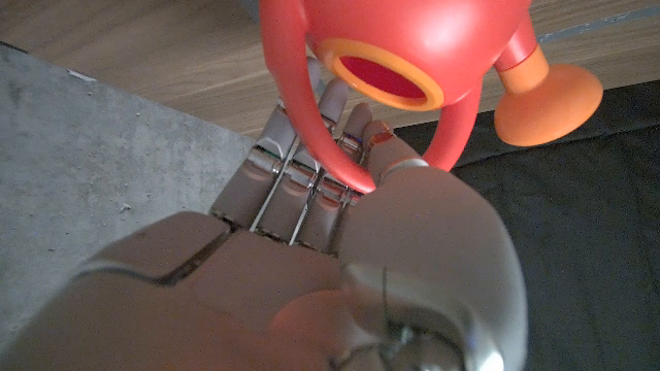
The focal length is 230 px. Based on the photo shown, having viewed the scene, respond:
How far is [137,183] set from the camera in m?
0.281

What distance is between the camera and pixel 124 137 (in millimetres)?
271

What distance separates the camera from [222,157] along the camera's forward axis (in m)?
0.416

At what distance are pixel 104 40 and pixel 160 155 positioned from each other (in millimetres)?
139

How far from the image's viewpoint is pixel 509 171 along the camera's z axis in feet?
1.635

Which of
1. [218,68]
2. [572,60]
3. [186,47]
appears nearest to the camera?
[186,47]

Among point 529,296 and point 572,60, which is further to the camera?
point 529,296

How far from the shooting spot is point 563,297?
0.476 meters

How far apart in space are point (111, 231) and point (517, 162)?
2.269ft

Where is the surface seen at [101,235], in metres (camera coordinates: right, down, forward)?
(-0.247, 0.041, 0.244)

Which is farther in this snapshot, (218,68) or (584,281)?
(584,281)

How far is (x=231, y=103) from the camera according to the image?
0.335 meters

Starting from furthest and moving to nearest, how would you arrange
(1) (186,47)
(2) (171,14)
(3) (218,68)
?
(3) (218,68) > (1) (186,47) > (2) (171,14)

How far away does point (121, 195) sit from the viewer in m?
0.264

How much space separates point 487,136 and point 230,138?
21.39 inches

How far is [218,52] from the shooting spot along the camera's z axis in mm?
228

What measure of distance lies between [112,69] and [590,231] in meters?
0.797

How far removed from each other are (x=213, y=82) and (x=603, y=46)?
0.498m

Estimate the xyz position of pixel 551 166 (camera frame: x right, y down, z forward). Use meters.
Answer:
(0.451, -0.052, 0.475)

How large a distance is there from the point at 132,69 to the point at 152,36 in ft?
0.212

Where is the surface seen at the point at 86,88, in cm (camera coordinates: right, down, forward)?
(-26.1, -10.3, 24.1)

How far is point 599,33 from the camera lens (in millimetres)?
266

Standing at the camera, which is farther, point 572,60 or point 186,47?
point 572,60
